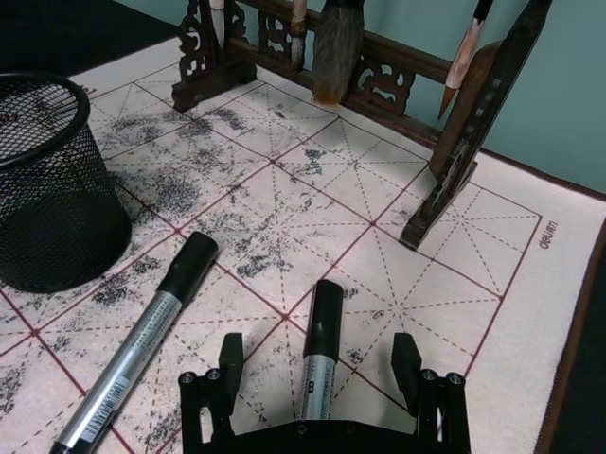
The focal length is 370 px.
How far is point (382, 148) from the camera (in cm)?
34.5
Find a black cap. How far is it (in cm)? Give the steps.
Position in the image: (323, 338)
Opposite edges: (309, 317), (340, 321)
Span in pixels = √((340 - 309)² + (321 - 317)²) = 31 px
Real span ≈ 1.7 cm
Distance = focal length · real span / span in pixels = 370 · 1.7 / 31 = 20.3 cm
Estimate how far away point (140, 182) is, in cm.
29.2
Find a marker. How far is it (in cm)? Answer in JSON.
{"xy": [177, 288], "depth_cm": 21.6}
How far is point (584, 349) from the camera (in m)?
0.218
